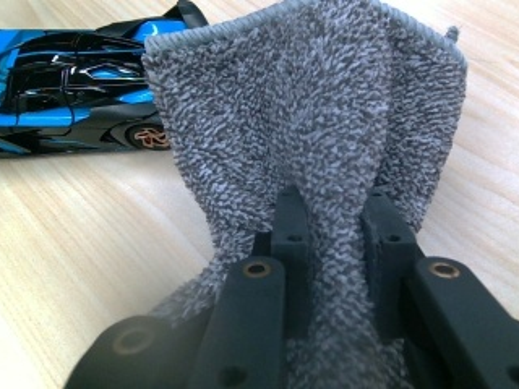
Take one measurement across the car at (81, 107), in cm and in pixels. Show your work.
Physical span ~ 5.7 cm
Opposite edges: (77, 30), (84, 149)
Span in pixels = sqrt((84 - 77)**2 + (149 - 30)**2) = 119 px
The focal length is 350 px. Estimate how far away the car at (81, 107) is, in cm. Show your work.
Depth = focal length * physical span / span in pixels = 350 * 5.7 / 119 = 16.8 cm
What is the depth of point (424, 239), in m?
0.16
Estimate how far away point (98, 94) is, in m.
0.16
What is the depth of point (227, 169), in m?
0.10
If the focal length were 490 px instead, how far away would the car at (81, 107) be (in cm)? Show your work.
Depth = focal length * physical span / span in pixels = 490 * 5.7 / 119 = 23.5 cm
